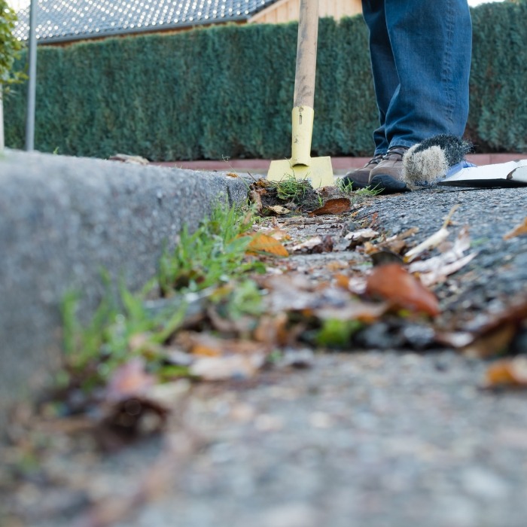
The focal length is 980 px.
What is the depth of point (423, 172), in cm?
184.7
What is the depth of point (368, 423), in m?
0.87
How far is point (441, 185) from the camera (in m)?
1.94
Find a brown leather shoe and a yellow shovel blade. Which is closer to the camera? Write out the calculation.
Brown leather shoe: at (389, 172), depth ≈ 199.6 cm
Yellow shovel blade: at (303, 172), depth ≈ 230.1 cm
Comparison: 199.6 < 230.1
Closer to the camera: brown leather shoe
